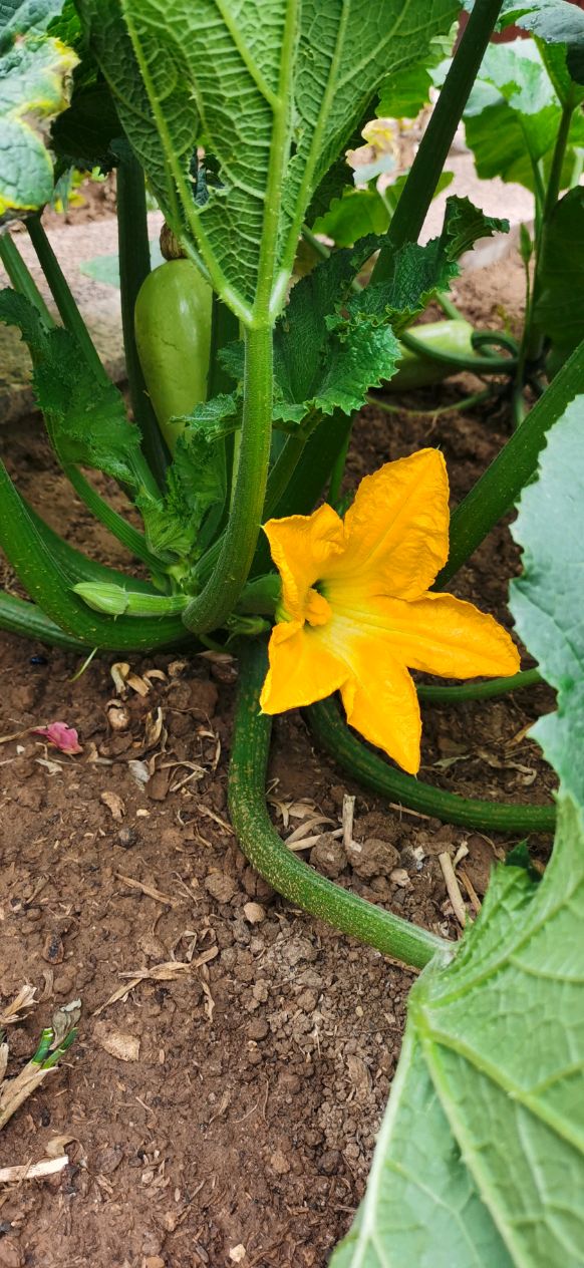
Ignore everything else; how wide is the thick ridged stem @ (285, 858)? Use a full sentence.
The width across the thick ridged stem @ (285, 858) works out to 1.9 cm.
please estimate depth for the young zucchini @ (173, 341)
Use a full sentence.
From where the picture was taken, the young zucchini @ (173, 341) is about 83.4 cm away.
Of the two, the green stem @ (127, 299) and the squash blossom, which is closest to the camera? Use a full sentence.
Of the green stem @ (127, 299) and the squash blossom, nearest the camera position is the squash blossom.
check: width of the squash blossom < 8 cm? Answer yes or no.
No.
